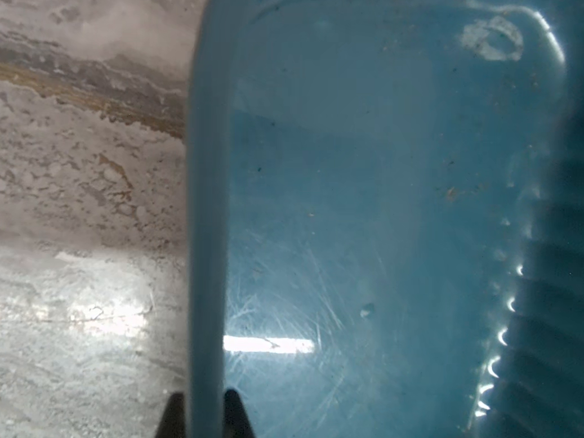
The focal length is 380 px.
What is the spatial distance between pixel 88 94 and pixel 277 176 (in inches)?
2.53

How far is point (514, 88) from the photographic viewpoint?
0.146 metres

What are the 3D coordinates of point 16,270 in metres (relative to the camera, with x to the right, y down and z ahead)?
(-0.086, 0.016, 0.104)

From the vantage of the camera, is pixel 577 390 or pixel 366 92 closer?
pixel 366 92

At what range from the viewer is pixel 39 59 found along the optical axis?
0.291 feet

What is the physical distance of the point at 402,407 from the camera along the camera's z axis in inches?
7.16

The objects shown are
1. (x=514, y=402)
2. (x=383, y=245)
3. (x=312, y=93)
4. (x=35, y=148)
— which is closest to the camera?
(x=35, y=148)

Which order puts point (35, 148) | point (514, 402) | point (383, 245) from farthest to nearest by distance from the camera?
point (514, 402) → point (383, 245) → point (35, 148)

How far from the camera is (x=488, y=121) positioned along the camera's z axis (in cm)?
14.9

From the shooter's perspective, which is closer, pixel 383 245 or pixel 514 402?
pixel 383 245

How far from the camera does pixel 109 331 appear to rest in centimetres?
12.3

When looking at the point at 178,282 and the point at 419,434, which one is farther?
the point at 419,434

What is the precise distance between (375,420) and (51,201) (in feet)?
0.507

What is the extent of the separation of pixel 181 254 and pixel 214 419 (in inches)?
2.43

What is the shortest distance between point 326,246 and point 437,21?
0.249 feet

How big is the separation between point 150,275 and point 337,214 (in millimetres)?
68

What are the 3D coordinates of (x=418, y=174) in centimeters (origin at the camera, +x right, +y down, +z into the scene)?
(4.2, -1.5, 14.6)

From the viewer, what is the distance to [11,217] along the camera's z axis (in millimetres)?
98

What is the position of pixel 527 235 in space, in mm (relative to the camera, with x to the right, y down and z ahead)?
(85, 4, 169)

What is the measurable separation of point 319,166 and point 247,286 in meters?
0.046

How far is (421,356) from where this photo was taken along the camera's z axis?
0.575ft

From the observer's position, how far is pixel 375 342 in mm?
165

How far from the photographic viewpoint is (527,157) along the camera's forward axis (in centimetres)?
15.9
